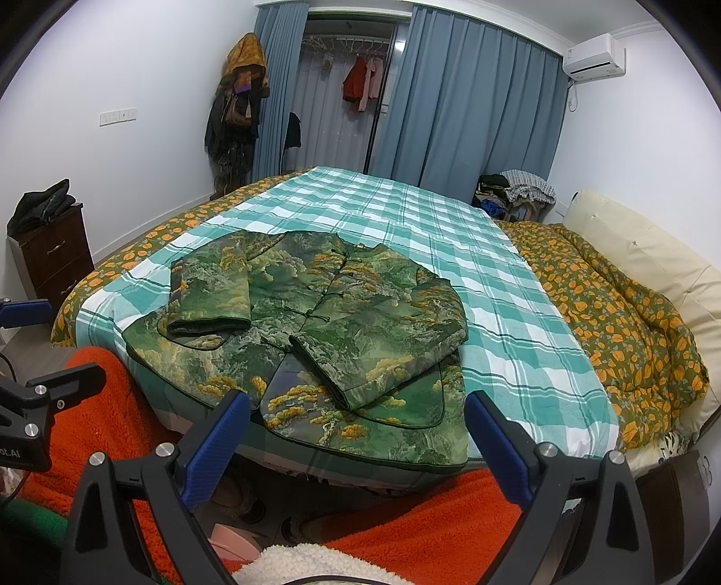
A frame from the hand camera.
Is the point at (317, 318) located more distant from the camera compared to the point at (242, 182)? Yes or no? No
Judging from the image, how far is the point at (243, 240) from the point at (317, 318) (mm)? About 336mm
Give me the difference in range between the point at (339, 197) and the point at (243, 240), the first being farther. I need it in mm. About 591mm
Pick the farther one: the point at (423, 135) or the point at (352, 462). The point at (423, 135)
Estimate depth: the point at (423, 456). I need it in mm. About 306mm
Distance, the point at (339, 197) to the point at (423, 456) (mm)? About 1176mm
